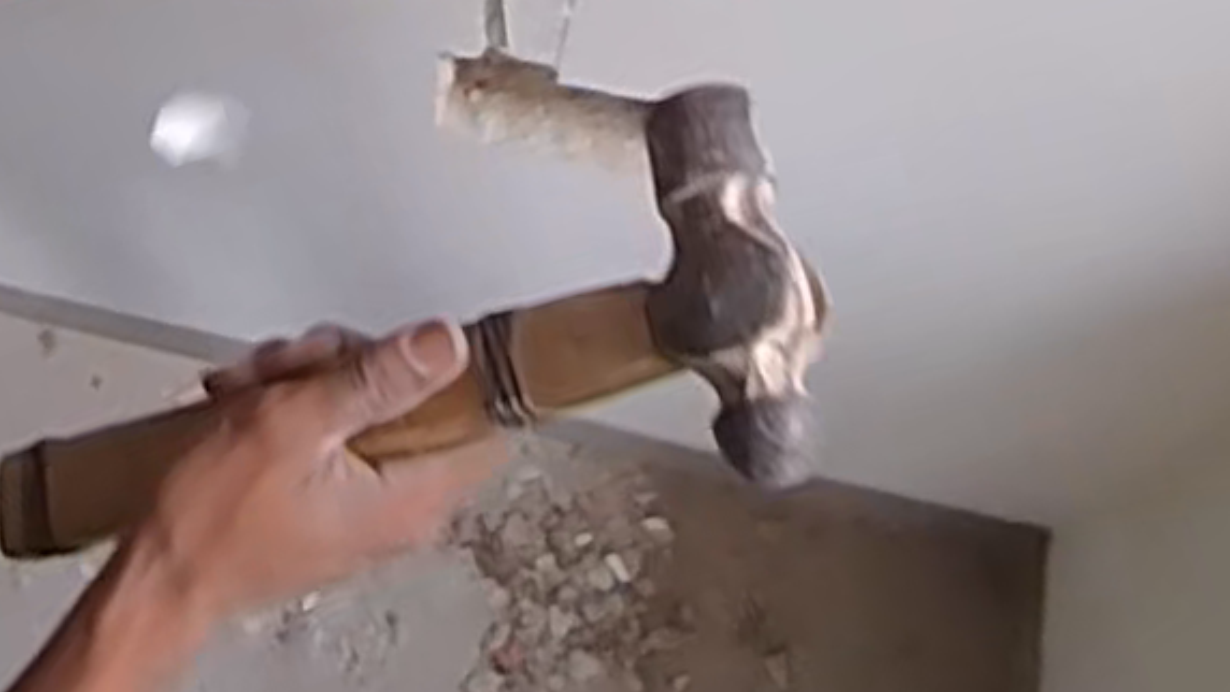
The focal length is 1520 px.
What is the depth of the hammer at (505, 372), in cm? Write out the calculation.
Opposite edges: (0, 468), (807, 387)
Actual size parallel to the image plane ≈ 25.4 cm
Size in pixels = sqrt((807 - 0)^2 + (468 - 387)^2) = 811 px
Distance from the camera = focal length * actual size / size in pixels = 1520 * 25.4 / 811 = 47.6 cm
